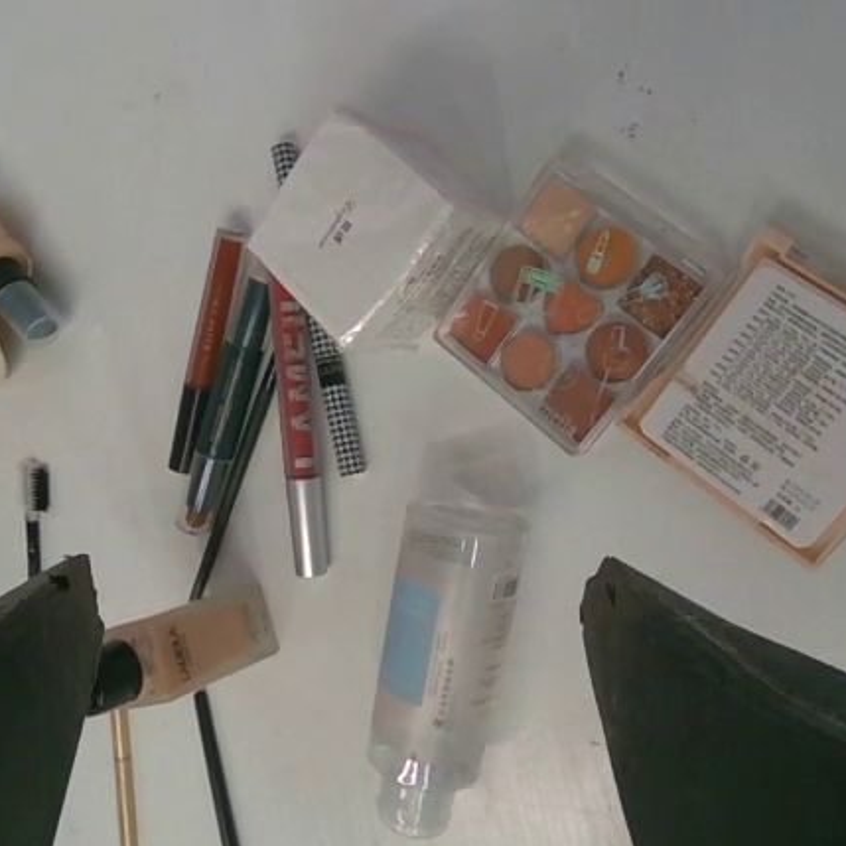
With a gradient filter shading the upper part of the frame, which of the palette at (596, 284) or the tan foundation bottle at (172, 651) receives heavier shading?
the palette

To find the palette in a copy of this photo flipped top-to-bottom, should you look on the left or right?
right

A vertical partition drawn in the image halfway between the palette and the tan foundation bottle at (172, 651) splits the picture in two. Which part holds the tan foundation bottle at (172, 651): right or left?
left

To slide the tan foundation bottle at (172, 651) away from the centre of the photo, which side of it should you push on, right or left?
right

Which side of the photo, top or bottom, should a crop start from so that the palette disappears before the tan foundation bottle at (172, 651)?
top

